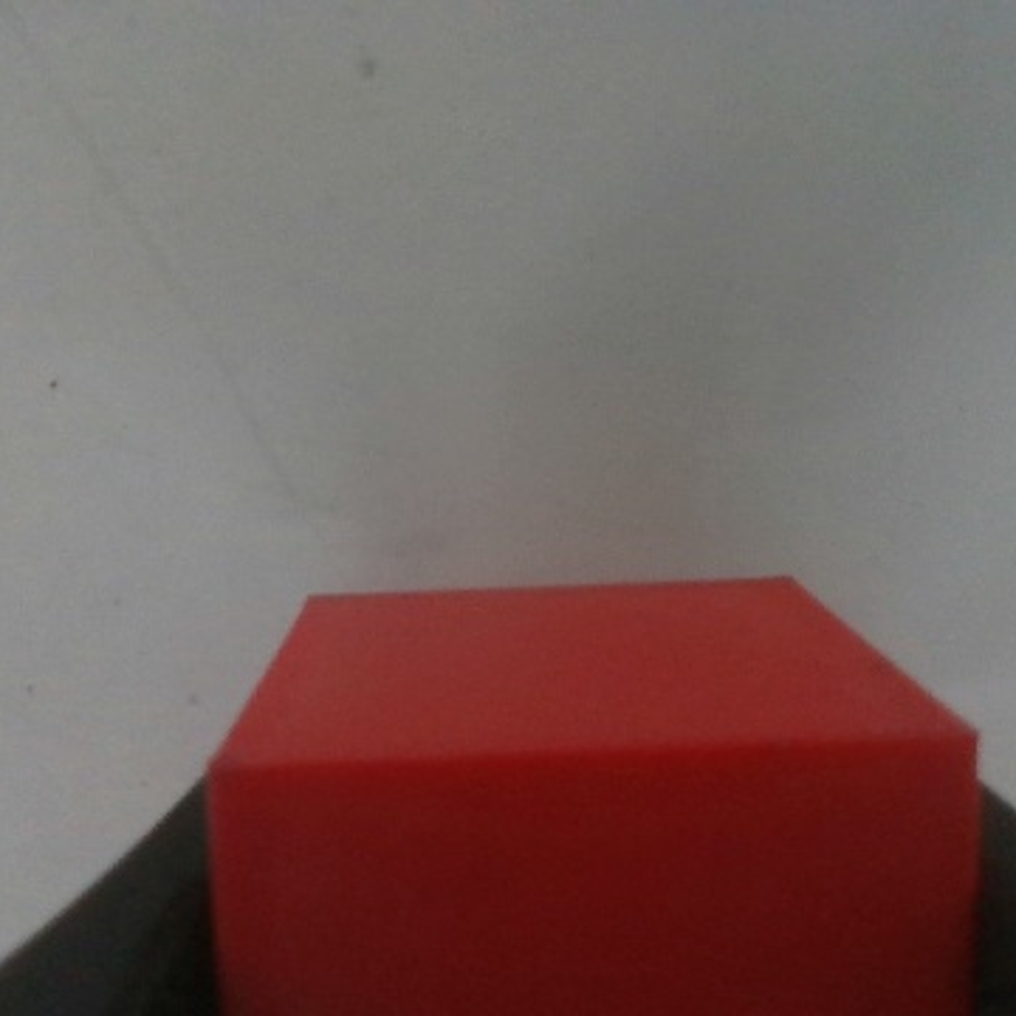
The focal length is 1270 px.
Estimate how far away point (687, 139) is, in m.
0.151
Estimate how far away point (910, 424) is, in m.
0.159
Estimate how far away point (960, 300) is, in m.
0.158
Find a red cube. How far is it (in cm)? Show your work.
Position in the image: (591, 791)
Edge pixels: (210, 797), (977, 797)
Size in pixels = 977 − 210 = 767 px
True size ≈ 5.8 cm
Depth = focal length × true size ÷ size in pixels = 1270 × 5.8 ÷ 767 = 9.6 cm
